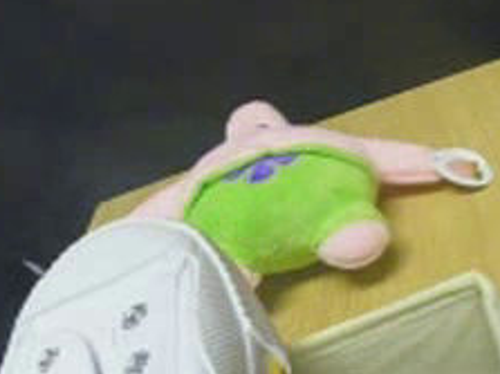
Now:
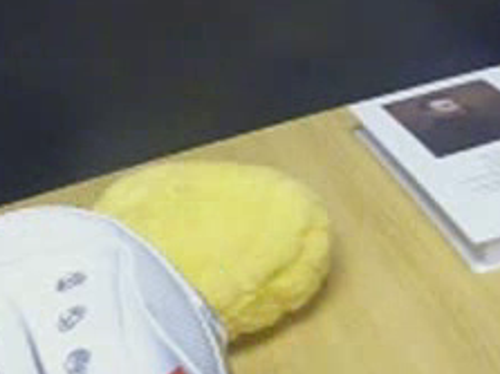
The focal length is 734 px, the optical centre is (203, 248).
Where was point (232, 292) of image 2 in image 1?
out of view
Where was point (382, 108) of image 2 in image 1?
out of view
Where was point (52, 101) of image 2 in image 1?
out of view
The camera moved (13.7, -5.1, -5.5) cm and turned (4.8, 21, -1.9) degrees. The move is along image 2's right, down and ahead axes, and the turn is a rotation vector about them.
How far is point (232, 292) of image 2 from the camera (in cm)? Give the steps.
In image 1: out of view, so can't triangulate
Depth by eye ≈ 40.9 cm
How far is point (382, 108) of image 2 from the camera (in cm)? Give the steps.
In image 1: out of view, so can't triangulate
Depth by eye ≈ 65.4 cm
